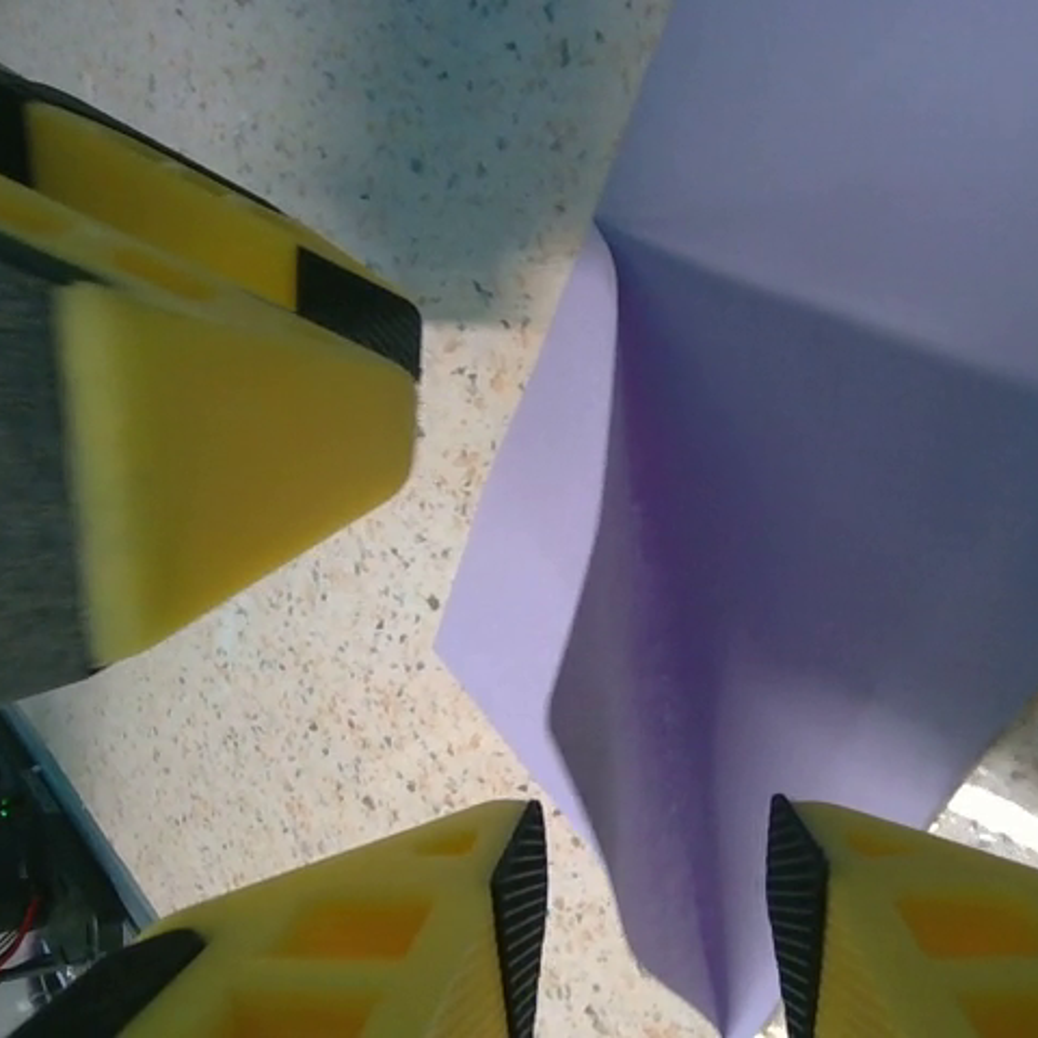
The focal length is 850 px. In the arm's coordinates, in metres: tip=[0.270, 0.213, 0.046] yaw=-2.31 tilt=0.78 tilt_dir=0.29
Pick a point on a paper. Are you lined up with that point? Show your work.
Paper: at (952, 280)
Spot straight below the gripper: (827, 751)
Error right in the image ≈ 0.018 m
Error up in the image ≈ 0.064 m
Image right, in the arm's axes = (cos(yaw), sin(yaw)) = (cos(-2.31), sin(-2.31)) = (-0.674, -0.739)
Image up, in the arm's axes = (-sin(yaw), cos(yaw)) = (0.739, -0.674)
Move = error right · image right + error up · image up = 0.018 · (-0.674, -0.739) + 0.064 · (0.739, -0.674) = (0.035, -0.056) m
Target = tip + move = (0.270, 0.213) + (0.035, -0.056) = (0.305, 0.157) m
Distance to move = √(0.035² + (-0.056)²) = 0.066 m
Lined up (within 0.02 m)? 0.066 ≥ 0.02, so no
